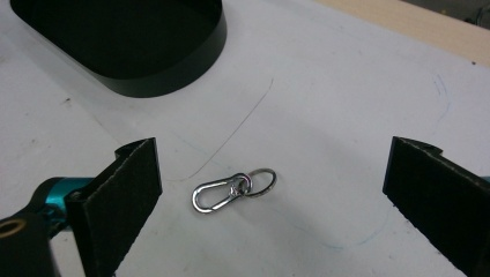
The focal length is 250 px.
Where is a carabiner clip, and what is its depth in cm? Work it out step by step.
Position in the image: (238, 181)
Opposite edges: (193, 205), (249, 177)
Apparent size = √((249 - 193)² + (205 - 177)²) = 63 px
Physical size ≈ 4.9 cm
Depth = focal length · physical size / apparent size = 250 · 4.9 / 63 = 19.4 cm
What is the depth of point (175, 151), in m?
0.218
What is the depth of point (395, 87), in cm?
21.7
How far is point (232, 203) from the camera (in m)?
0.193
